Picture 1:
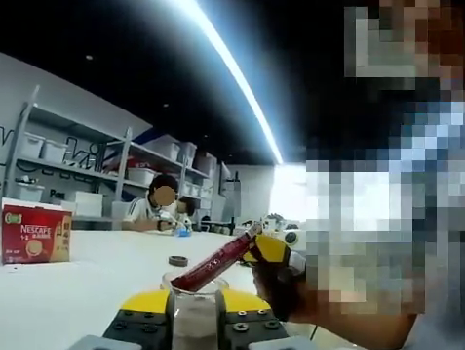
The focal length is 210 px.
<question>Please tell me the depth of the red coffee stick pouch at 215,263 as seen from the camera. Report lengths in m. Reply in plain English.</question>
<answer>0.17 m.</answer>
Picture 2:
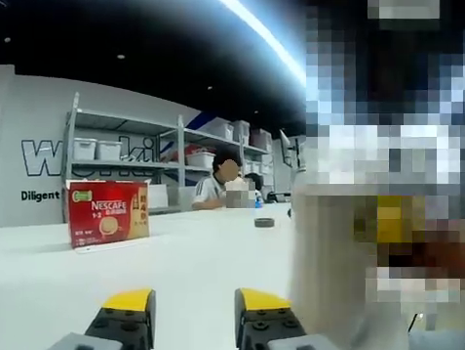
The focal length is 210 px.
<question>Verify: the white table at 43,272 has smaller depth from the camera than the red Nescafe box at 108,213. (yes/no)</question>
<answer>Yes.</answer>
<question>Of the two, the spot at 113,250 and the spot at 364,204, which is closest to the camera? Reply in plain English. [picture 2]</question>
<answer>That would be the spot at 364,204.</answer>
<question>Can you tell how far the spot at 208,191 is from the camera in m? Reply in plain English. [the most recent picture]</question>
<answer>The camera is 1.74 m from the spot at 208,191.</answer>
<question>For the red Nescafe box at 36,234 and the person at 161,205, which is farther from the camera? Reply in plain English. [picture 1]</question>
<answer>Probably the person.</answer>
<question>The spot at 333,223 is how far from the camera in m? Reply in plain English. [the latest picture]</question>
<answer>Close to 0.12 m.</answer>
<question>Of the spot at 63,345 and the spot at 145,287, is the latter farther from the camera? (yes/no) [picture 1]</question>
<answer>Yes.</answer>
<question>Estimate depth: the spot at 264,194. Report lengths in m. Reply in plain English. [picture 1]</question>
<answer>Roughly 5.15 m from the viewpoint.</answer>
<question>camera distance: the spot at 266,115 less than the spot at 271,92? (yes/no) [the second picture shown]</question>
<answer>No.</answer>
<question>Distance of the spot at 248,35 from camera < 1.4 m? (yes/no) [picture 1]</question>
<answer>No.</answer>
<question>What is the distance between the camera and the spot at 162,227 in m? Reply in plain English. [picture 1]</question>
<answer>Approximately 1.62 m.</answer>
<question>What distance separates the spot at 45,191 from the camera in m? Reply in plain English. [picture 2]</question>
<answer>Approximately 1.70 m.</answer>
